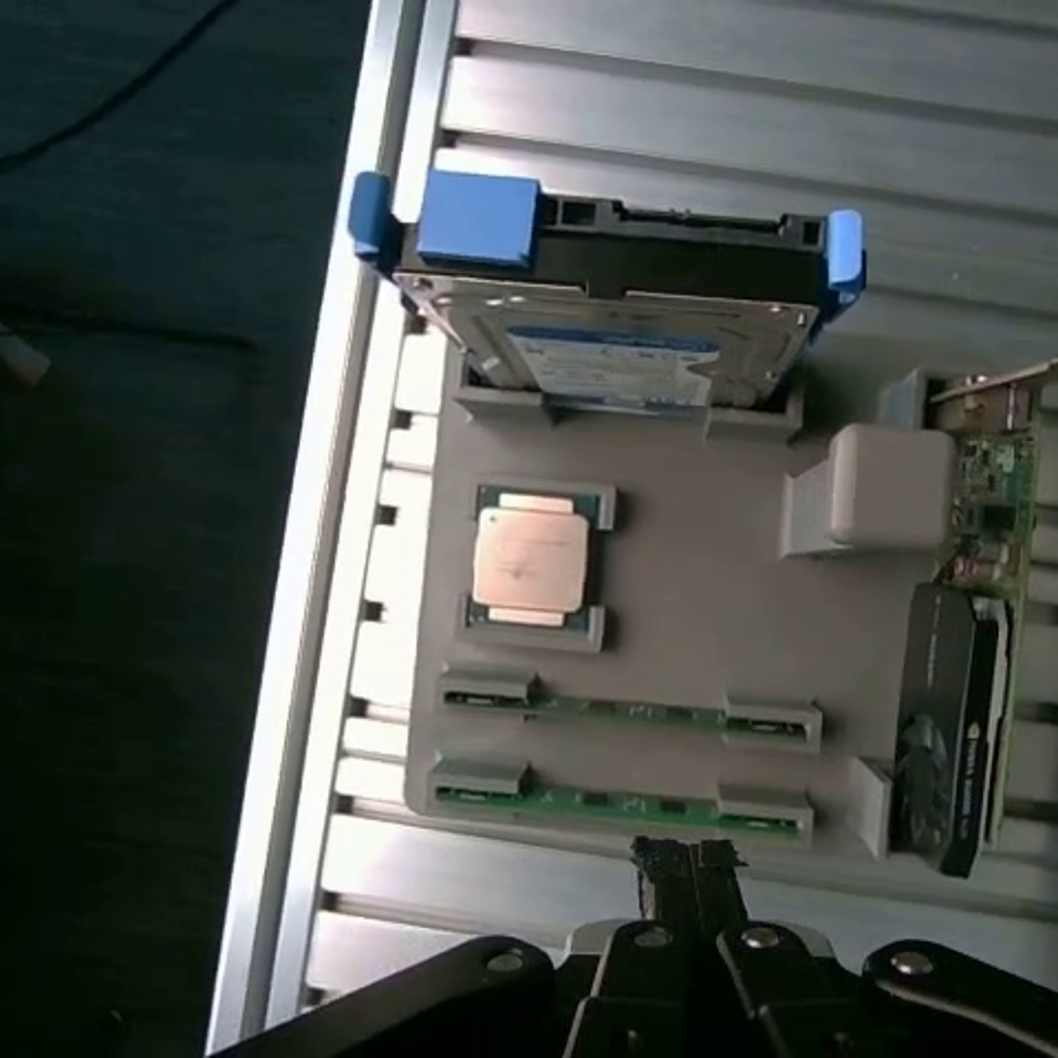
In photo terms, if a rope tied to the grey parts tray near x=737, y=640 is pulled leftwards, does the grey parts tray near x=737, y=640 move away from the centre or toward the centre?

toward the centre

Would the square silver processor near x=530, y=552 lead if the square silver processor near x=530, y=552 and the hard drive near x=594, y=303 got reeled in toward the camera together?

no

